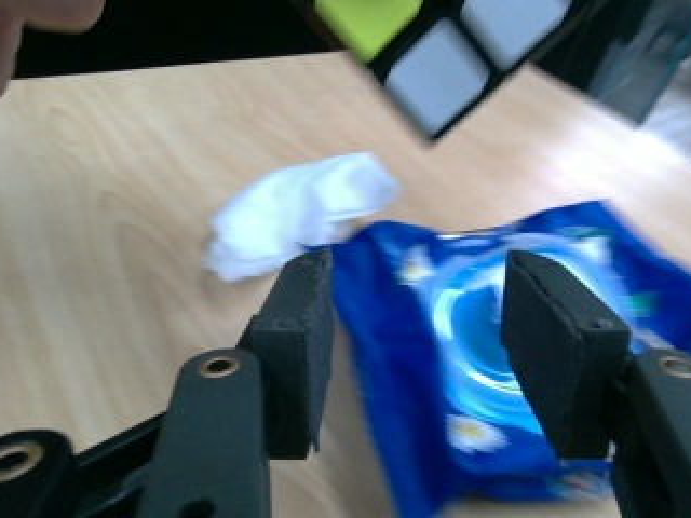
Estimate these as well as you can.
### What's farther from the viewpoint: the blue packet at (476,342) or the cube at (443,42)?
blue packet

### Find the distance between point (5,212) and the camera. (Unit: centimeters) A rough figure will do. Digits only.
24

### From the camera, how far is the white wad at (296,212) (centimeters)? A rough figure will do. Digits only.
24

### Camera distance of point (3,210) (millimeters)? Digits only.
245

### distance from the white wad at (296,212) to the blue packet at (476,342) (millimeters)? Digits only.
108

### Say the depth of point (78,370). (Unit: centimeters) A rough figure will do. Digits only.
19

